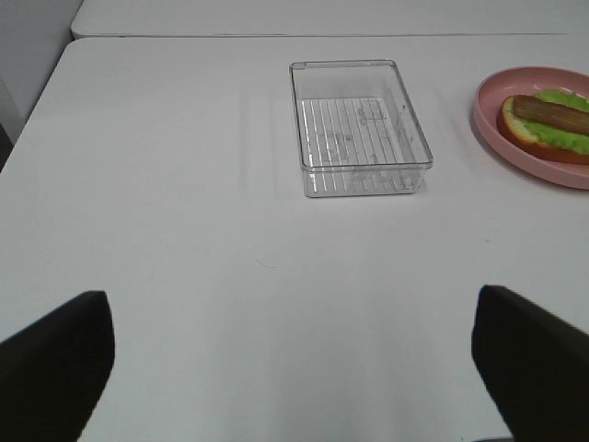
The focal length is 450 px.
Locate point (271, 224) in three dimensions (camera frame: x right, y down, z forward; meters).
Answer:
(-0.021, 0.023, 0.456)

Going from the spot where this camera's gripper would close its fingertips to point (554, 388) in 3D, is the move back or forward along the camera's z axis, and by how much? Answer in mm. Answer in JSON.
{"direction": "back", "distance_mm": 31}

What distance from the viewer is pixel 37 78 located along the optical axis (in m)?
0.587

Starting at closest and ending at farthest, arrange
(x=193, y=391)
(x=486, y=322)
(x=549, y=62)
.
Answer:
(x=486, y=322) → (x=193, y=391) → (x=549, y=62)

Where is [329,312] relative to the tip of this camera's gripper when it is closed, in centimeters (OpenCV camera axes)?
(3.1, 6.5, 27.1)

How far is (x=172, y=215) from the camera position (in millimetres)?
460

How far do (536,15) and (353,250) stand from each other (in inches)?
23.14

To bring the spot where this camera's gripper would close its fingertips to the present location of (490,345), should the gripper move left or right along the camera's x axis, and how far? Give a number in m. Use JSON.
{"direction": "right", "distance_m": 0.049}

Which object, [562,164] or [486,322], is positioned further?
[562,164]

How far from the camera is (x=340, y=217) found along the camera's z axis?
0.464m

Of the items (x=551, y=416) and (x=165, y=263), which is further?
(x=165, y=263)

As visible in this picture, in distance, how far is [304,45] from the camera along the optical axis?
684 millimetres

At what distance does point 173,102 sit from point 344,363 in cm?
38.9

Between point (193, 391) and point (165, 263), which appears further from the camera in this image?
point (165, 263)

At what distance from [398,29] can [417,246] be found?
0.422 meters

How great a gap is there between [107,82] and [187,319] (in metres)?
0.376

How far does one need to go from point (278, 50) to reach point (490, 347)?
2.033 feet

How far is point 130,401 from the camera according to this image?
0.340 m

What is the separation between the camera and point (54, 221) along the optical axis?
0.451 m

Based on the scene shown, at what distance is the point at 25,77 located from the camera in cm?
55.8

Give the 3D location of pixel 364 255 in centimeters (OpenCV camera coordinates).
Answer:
(6.9, 5.2, 43.3)

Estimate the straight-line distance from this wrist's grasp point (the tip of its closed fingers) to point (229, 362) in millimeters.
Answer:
264

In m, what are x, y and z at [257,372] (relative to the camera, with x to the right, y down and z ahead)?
(-0.028, 0.134, 0.356)

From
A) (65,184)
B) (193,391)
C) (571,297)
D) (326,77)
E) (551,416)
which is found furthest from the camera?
(326,77)

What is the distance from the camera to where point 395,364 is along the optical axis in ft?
1.191

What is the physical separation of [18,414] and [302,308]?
1.058 ft

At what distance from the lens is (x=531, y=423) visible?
0.320 feet
